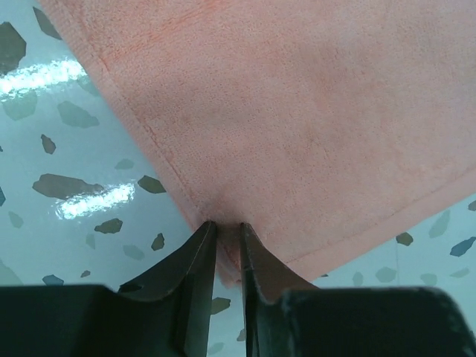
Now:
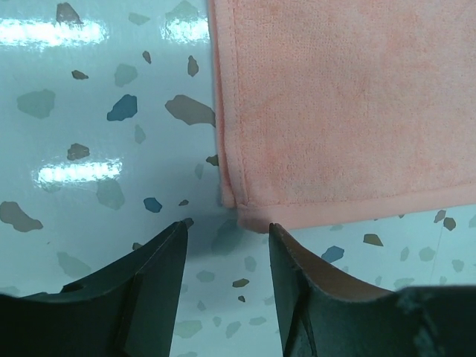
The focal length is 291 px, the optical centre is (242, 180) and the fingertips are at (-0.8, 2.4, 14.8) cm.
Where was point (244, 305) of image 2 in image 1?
out of view
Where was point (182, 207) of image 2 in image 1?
[85, 278]
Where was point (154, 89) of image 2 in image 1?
[14, 174]
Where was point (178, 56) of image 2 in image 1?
[28, 138]
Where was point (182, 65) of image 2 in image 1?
[36, 146]
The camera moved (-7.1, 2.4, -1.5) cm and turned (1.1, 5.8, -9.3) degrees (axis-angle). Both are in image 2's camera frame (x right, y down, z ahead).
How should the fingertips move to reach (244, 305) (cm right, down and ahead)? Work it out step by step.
Same point in image 1: out of view, so can't triangulate
Depth by eye ~ 18.5 cm
Right of the camera = (x - centre x) * depth / focal length = (244 - 242) * 18.5 / 291 = 0.1 cm
Down from the camera = (y - centre y) * depth / focal length = (305 - 180) * 18.5 / 291 = 7.9 cm
From the fingertips = (right, down, depth) - fingertips = (0.1, 7.9, 18.5) - (-0.8, 2.4, 14.8) = (0.9, 5.5, 3.7) cm
Is that point where the fingertips would close? no
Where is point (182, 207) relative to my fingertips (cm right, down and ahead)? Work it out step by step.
Same point in image 1: (85, 278)
Lens distortion: small
Without the rotation = (85, 278) rotated by (-1.1, -5.8, 9.3) degrees = (28, 260)
Shift in x = 28 - 182 = -154 px
Pixels from centre = 28 - 242 = -214 px
Depth = (focal length * move right - pixels from centre * move ahead) / shift = (291 * (-7.1) - (-214) * (-1.5)) / (-154) = (-2066.1 - 321) / (-154) = -2387.1 / (-154) = 15.5 cm
Right of the camera = (x - centre x) * depth / focal length = (182 - 242) * 15.5 / 291 = -3.2 cm
Down from the camera = (y - centre y) * depth / focal length = (207 - 180) * 15.5 / 291 = 1.4 cm
From the fingertips = (right, down, depth) - fingertips = (-3.2, 1.4, 15.5) - (-0.8, 2.4, 14.8) = (-2.4, -1.0, 0.7) cm
Is that point where the fingertips would close? maybe
